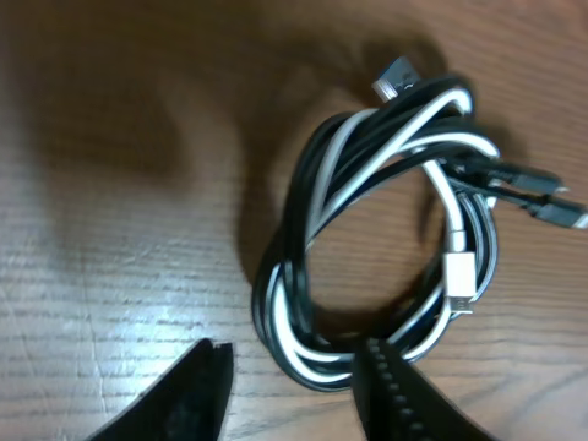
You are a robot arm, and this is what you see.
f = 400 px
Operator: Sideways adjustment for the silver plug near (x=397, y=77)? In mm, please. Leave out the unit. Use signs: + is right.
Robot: 36
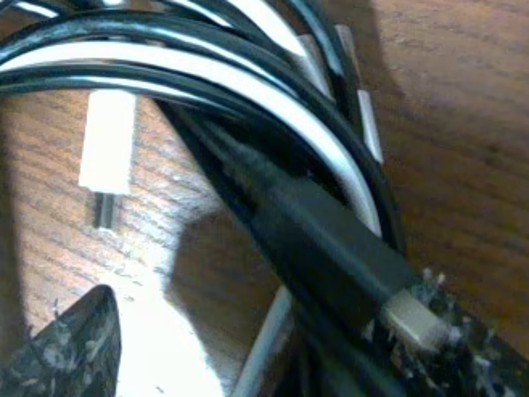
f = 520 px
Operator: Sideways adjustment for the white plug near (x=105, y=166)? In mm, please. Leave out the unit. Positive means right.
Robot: -30
